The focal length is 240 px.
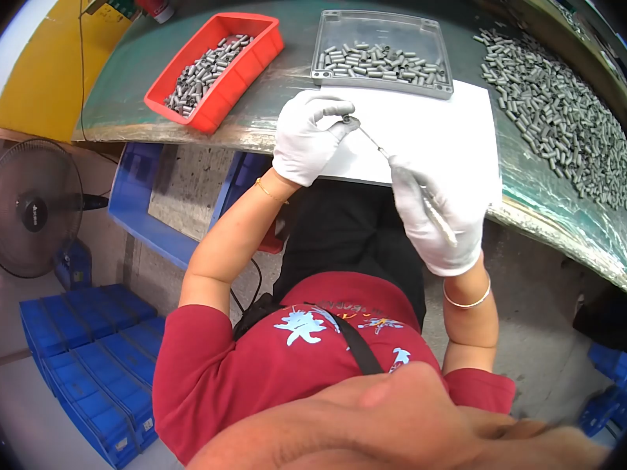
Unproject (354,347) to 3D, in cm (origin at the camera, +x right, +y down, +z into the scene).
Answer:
(4.4, 11.9, 23.3)

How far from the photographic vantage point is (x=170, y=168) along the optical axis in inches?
33.16

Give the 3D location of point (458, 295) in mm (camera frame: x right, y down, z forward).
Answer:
(153, 63, 216)

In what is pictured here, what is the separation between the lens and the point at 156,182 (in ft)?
2.77

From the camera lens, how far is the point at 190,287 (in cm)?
28.6

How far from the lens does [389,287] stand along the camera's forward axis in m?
0.40

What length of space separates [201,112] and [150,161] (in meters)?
0.68

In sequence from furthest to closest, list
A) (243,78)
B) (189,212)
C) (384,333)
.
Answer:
(189,212) > (243,78) > (384,333)

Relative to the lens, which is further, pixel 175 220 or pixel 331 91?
pixel 175 220

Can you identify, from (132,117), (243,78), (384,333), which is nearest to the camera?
(384,333)

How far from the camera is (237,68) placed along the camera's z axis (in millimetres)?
302

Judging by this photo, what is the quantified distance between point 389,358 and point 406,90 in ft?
1.21

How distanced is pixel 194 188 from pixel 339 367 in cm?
79.9

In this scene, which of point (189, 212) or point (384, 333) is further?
point (189, 212)

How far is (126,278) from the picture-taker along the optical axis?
1.63m

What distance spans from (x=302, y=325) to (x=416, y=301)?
28.7 cm

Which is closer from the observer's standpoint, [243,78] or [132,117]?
[243,78]

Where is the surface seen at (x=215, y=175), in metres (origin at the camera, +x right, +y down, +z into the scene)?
(-0.338, -0.206, 0.768)

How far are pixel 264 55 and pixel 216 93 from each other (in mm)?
117

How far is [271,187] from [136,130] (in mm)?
459

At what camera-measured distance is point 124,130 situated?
447 mm

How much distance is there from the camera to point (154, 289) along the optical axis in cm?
153.6

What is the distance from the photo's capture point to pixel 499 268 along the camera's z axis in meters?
1.06
